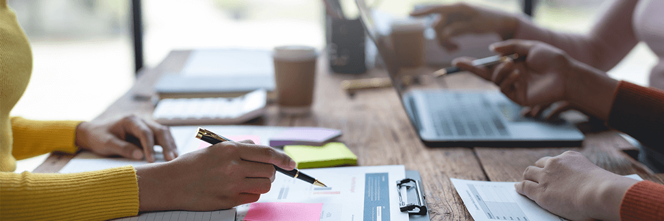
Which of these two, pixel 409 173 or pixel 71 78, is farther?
pixel 71 78

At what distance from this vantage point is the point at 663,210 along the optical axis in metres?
0.52

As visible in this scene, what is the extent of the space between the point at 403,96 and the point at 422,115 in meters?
0.16

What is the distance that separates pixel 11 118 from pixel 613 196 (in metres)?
1.00

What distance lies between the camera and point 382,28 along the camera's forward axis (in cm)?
135

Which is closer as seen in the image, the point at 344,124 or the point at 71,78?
the point at 344,124

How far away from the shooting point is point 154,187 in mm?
593

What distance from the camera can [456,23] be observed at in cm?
132

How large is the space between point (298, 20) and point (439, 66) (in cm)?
390

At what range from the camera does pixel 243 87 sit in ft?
3.89

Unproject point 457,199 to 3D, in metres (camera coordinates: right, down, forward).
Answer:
(0.18, 0.13, 0.64)

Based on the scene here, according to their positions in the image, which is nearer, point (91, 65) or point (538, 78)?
point (538, 78)

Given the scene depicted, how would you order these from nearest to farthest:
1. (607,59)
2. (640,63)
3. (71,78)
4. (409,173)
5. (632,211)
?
(632,211) < (409,173) < (607,59) < (71,78) < (640,63)

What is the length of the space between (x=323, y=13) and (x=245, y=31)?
10.6 feet

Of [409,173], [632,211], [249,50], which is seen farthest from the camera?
[249,50]

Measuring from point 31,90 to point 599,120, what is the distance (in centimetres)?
388

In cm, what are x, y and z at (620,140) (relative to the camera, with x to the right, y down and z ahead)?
(59, 6, 92)

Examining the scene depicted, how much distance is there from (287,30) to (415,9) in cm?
387

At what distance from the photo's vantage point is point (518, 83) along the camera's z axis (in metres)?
1.04

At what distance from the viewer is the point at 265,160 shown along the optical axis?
60 cm

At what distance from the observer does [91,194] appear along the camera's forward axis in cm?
58

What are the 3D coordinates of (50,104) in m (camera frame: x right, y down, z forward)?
(-2.05, -0.04, 3.28)

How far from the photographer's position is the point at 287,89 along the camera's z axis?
3.65ft
